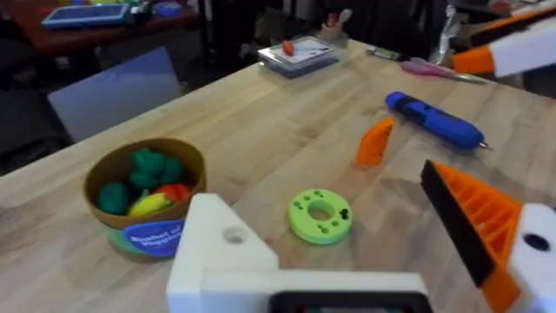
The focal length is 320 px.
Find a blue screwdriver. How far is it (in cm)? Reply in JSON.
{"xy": [434, 121], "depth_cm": 60.7}
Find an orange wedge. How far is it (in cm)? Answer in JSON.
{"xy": [374, 142], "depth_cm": 51.7}
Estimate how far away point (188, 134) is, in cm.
60.3
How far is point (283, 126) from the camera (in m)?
0.632
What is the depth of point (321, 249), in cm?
41.5
